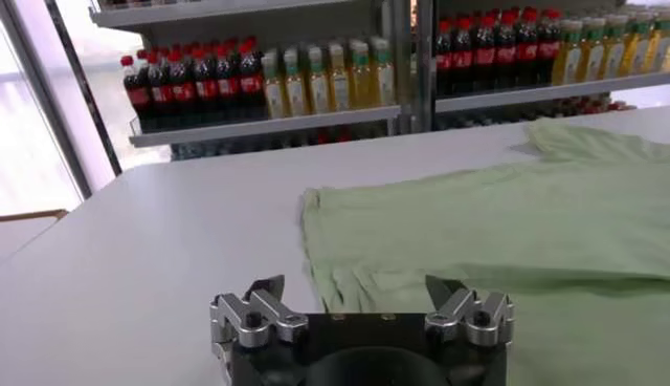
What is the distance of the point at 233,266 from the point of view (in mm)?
343

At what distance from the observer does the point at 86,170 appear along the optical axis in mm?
1847

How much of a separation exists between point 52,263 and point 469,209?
0.47m

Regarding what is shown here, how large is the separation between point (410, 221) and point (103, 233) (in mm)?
371

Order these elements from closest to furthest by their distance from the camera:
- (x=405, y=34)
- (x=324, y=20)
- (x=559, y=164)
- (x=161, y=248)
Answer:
(x=161, y=248), (x=559, y=164), (x=405, y=34), (x=324, y=20)

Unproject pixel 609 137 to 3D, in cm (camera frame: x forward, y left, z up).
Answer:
(53.3, -42.8, 9.4)

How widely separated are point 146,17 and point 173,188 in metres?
0.75

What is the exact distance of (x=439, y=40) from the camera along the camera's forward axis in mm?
1073

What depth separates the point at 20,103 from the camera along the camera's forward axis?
1.69 metres

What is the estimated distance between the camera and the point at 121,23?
1.00m

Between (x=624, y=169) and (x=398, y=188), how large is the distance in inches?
11.53

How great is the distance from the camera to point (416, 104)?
1.04m

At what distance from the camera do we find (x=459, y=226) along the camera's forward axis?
368 mm

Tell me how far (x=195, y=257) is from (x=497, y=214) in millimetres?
330

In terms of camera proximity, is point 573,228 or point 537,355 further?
point 573,228

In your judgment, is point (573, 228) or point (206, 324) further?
point (573, 228)

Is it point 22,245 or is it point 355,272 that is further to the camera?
point 22,245

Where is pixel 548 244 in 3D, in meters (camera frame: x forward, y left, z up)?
(0.327, -0.203, -0.044)

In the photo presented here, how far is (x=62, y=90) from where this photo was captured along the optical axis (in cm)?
166.4

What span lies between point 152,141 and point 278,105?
1.421 ft

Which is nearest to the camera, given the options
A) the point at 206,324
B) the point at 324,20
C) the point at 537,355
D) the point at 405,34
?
the point at 537,355

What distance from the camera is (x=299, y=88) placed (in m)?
1.10

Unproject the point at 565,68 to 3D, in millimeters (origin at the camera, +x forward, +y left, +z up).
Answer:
(1134, -765, 428)
